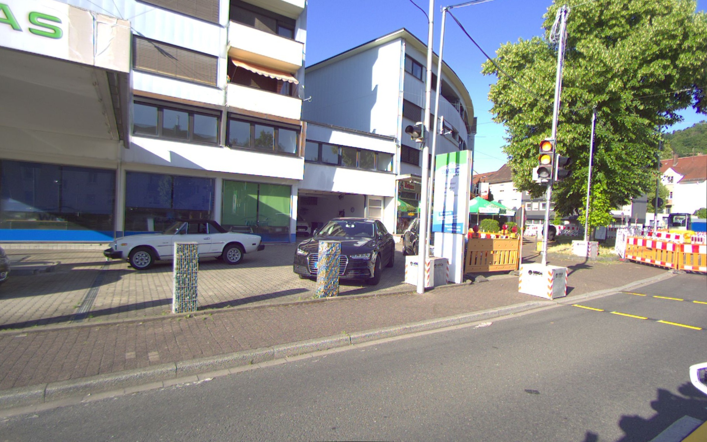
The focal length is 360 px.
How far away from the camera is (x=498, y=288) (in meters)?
8.06

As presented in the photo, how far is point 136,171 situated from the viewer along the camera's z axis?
48.2 ft

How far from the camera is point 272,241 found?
17116 mm

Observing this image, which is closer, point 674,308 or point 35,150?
point 674,308

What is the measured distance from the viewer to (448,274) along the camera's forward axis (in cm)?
880

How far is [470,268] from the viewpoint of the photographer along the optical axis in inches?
389

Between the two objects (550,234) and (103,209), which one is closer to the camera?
(103,209)

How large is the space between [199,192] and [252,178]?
2.44 meters

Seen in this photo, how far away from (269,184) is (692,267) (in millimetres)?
17468

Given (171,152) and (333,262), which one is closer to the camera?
(333,262)

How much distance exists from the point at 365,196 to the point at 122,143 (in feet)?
39.8

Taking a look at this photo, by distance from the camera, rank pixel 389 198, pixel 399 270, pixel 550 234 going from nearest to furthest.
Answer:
1. pixel 399 270
2. pixel 389 198
3. pixel 550 234

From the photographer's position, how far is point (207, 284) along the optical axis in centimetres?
727

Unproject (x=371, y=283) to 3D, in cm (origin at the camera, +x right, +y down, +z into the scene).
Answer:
(33, 126, 800)

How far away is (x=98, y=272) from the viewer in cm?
836

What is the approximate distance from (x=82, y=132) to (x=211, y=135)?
5.01 metres

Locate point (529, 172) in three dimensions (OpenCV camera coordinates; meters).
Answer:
(3.87, -1.11, 8.09)

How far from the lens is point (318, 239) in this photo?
6.55 m

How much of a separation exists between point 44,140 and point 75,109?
4.27m

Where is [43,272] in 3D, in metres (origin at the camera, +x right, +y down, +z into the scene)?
(-7.02, 1.05, 8.13)

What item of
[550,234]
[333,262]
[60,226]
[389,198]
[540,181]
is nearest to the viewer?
[333,262]

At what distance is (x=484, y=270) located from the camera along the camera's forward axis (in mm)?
10718

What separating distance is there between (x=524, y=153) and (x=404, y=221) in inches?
322
